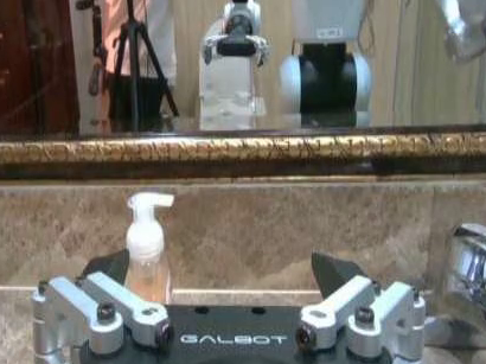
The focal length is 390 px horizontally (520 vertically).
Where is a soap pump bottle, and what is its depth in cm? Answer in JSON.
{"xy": [147, 279], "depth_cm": 39.7}
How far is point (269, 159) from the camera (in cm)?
47.0
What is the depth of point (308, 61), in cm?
105.4
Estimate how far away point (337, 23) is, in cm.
101.0
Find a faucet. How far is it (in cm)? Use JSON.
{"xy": [469, 319], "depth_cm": 38.1}
